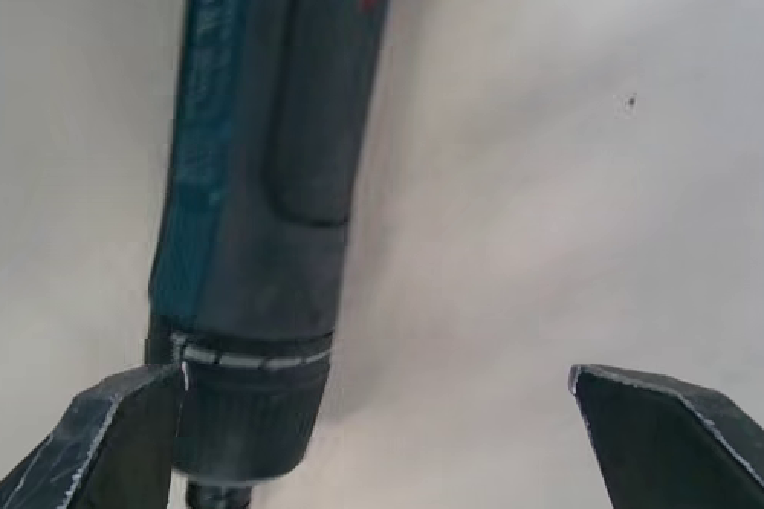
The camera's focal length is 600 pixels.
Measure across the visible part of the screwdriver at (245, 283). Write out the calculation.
True size ≈ 3.8 cm
Edge pixels: (152, 271), (338, 296)
Apparent size = √((338 - 152)² + (296 - 271)²) = 188 px
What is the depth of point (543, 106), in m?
0.13
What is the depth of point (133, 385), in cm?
8.3
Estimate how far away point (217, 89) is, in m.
0.11
